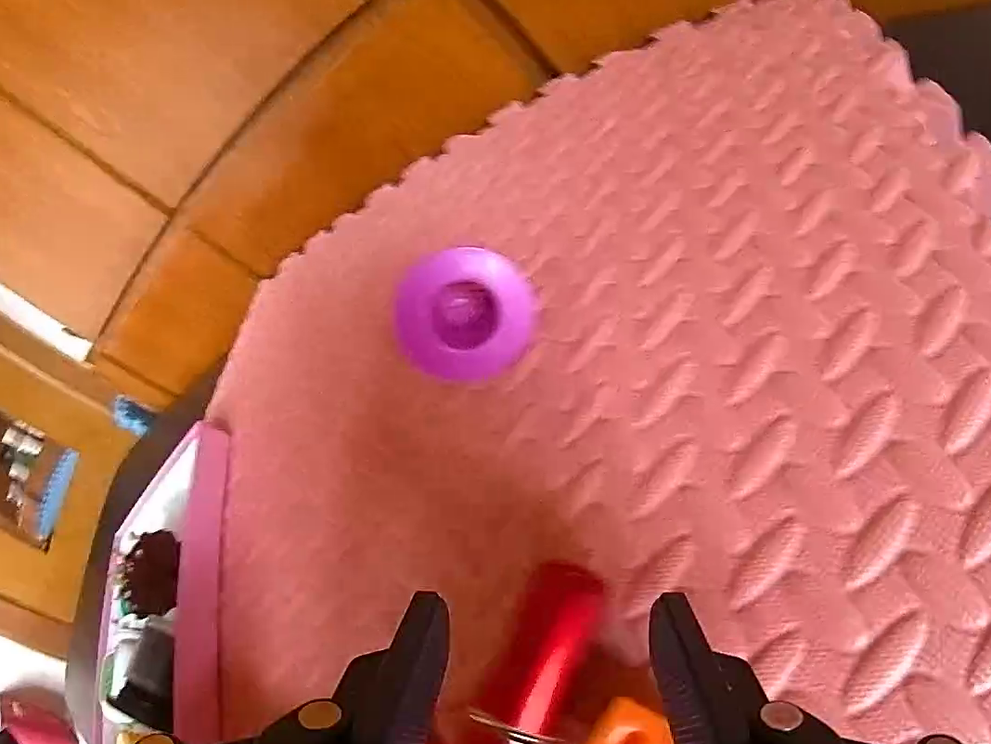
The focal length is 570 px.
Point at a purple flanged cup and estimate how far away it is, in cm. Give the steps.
Position in the image: (463, 306)
Edge pixels: (394, 313), (535, 313)
Apparent size = 535 − 394 = 141 px
Physical size ≈ 5.8 cm
Depth = focal length × physical size / apparent size = 570 × 5.8 / 141 = 23.4 cm
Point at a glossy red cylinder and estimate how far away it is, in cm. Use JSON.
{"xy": [514, 712], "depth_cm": 14.2}
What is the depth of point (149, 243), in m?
0.499
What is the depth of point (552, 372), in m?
0.223
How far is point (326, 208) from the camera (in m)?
0.473
